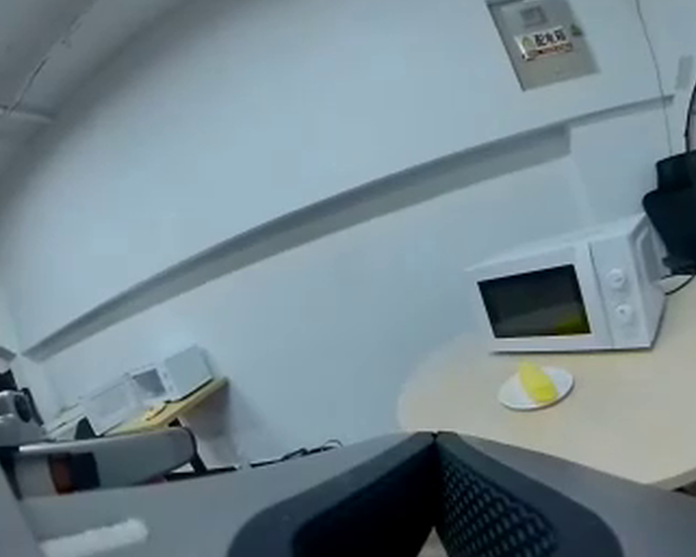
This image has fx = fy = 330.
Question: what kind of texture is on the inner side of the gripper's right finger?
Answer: a bumpy, grid-like texture

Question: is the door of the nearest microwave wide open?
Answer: no, it's shut

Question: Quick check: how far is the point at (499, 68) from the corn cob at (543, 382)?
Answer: Around 1.53 m, point to point.

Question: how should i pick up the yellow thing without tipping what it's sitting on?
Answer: grip it around the middle and lift straight up

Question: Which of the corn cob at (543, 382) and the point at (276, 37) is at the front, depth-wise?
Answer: That's the corn cob at (543, 382).

